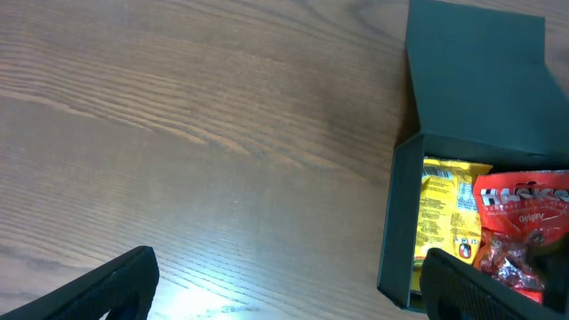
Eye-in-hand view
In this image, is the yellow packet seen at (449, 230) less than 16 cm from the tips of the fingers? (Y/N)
N
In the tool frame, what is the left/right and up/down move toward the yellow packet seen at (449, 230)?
7.4 in right and 5.7 in down
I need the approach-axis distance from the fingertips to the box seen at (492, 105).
Approx. 10.5 in
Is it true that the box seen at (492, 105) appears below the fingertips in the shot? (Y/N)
N
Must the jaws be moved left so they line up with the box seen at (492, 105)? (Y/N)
N
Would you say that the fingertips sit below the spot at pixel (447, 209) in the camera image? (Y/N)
Y
